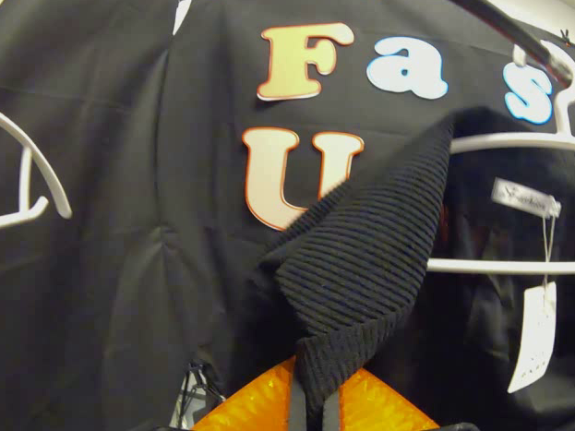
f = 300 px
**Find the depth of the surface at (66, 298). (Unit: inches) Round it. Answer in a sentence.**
The surface at (66, 298) has a depth from the camera of 22 in.

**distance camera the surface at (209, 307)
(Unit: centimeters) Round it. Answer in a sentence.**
The surface at (209, 307) is at a depth of 94 cm.

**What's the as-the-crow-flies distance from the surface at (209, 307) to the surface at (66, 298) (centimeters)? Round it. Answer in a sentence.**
The surface at (209, 307) and the surface at (66, 298) are 49 cm apart.

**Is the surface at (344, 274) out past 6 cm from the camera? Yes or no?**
yes

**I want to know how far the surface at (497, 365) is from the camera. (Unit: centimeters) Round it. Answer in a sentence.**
The camera is separated from the surface at (497, 365) by 12 cm.

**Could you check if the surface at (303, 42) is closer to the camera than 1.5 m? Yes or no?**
yes

